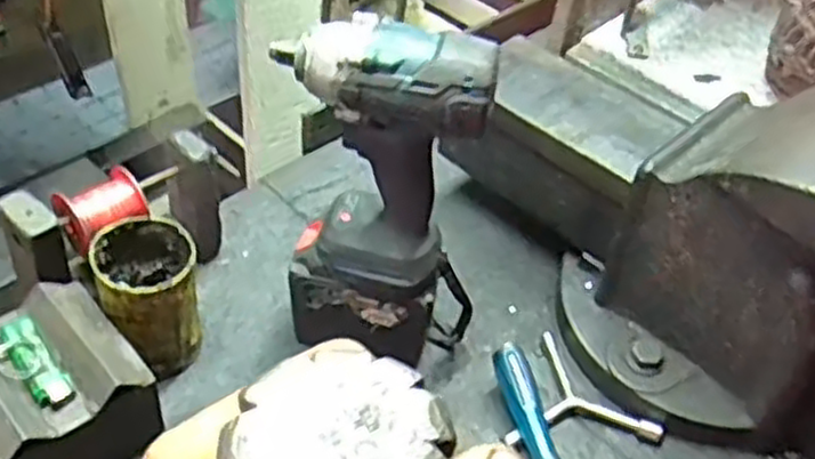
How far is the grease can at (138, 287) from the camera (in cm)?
67.0
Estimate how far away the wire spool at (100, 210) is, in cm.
65.6
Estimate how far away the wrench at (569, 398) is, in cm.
68.6
